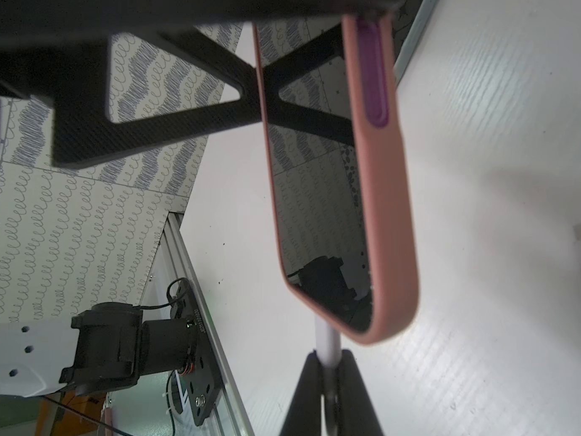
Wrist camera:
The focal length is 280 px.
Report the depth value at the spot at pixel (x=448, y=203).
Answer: Depth: 166 millimeters.
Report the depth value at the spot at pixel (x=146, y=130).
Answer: Depth: 103 millimeters.
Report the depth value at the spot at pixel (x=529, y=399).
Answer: Depth: 122 millimeters.
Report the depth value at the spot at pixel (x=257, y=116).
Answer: Depth: 122 millimeters.
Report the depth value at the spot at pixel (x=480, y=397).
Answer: Depth: 139 millimeters.
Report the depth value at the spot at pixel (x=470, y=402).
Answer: Depth: 142 millimeters.
